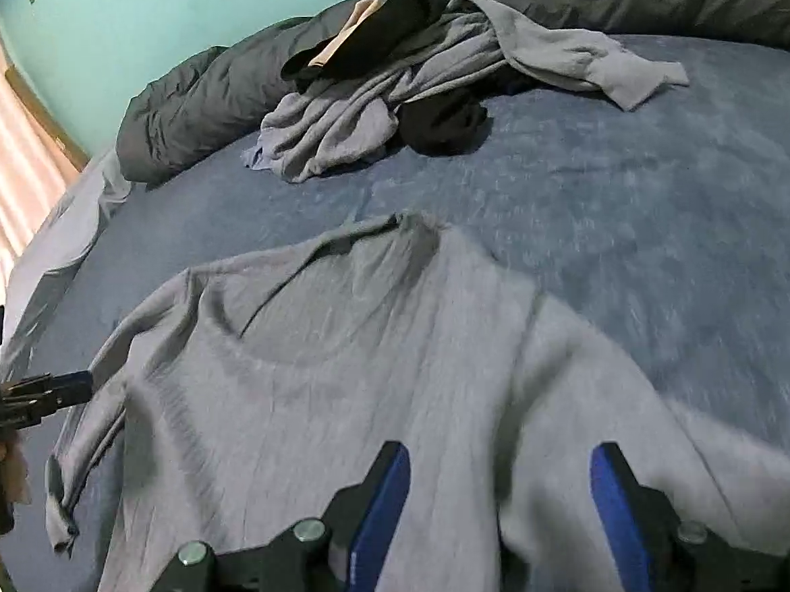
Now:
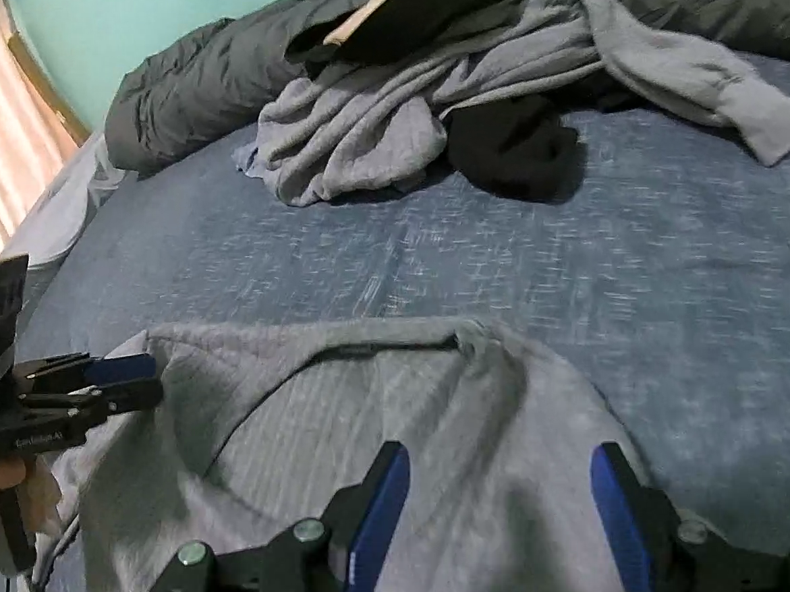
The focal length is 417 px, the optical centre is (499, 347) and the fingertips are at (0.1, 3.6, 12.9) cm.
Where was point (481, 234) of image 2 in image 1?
[420, 178]
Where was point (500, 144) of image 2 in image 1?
[433, 121]
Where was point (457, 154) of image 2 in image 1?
[405, 131]
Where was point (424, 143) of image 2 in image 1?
[383, 127]
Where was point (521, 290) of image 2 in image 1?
[441, 202]
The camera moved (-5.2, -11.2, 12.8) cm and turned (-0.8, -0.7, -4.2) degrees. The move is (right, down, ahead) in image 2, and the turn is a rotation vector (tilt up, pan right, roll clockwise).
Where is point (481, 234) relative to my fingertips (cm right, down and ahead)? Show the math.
Match in image 1: (420, 178)
Lens distortion: too large to triangulate
Depth ≈ 27.9 cm
Right of the camera ≈ -1.2 cm
Down from the camera ≈ -7.8 cm
From the fingertips = (right, down, depth) - fingertips = (-1.2, -7.8, 27.9) - (0.1, 3.6, 12.9) = (-1.3, -11.4, 15.0) cm
Between the fingers? no
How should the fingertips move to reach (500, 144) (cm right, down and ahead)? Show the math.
Match in image 1: (433, 121)
Lens distortion: too large to triangulate
Depth ≈ 29.1 cm
Right of the camera ≈ 0.1 cm
Down from the camera ≈ -15.5 cm
From the fingertips = (right, down, depth) - fingertips = (0.1, -15.5, 29.1) - (0.1, 3.6, 12.9) = (0.0, -19.1, 16.2) cm
Between the fingers? no
